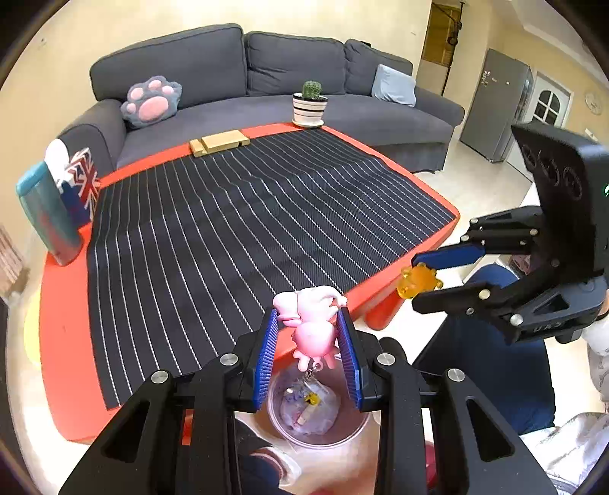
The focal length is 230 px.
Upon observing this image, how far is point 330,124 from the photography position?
82.9 centimetres

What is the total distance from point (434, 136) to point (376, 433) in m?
1.66

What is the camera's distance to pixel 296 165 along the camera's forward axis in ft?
1.37

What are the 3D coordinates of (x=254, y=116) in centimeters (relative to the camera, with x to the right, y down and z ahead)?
(-19.1, -51.6, 72.9)

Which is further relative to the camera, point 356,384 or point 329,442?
point 329,442

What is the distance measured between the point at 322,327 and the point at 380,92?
1687 mm

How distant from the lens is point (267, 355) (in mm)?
88

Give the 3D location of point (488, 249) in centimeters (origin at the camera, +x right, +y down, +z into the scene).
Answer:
(14.1, -0.7, 14.2)

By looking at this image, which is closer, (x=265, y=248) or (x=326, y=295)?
(x=326, y=295)

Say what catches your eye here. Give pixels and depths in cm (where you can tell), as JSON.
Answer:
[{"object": "clear trash bin", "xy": [355, 426]}, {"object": "Union Jack tissue box", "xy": [81, 182]}, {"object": "wooden block", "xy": [218, 142], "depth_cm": 43.9}, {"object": "grey sofa", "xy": [235, 76], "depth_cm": 89.9}, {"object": "pink figure keychain", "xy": [310, 328], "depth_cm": 11.1}, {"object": "potted cactus", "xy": [310, 104], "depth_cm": 51.2}]

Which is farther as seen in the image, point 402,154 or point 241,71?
point 402,154

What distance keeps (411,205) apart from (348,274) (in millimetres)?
210

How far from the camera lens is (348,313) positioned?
4.42 inches

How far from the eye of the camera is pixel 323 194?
0.36m

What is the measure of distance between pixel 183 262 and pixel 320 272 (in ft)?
0.53

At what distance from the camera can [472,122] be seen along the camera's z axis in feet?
7.57

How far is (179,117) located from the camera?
0.75m

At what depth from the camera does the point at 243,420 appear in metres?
0.50
